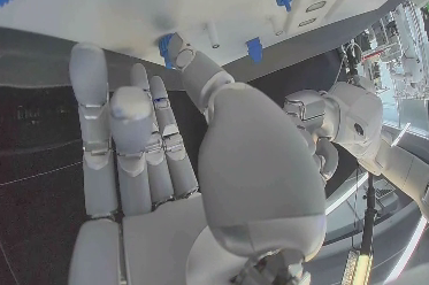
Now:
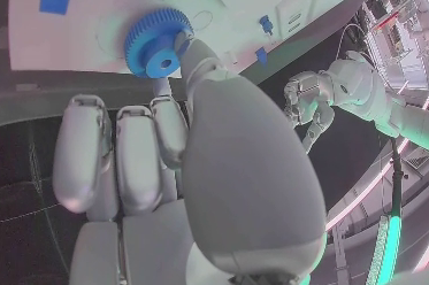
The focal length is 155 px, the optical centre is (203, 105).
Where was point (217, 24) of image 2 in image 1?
out of view
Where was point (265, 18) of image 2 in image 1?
out of view
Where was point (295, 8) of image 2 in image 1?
out of view
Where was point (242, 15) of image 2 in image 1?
out of view
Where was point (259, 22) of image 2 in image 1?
out of view
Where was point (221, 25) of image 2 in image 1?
out of view
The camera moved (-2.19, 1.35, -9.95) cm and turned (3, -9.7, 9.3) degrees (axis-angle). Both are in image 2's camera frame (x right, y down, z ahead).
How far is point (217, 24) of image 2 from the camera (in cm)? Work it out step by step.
Same point in image 1: out of view, so can't triangulate
Estimated depth ≈ 16.0 cm
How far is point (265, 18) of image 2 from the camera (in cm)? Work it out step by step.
Same point in image 1: out of view, so can't triangulate
Estimated depth ≈ 18.7 cm
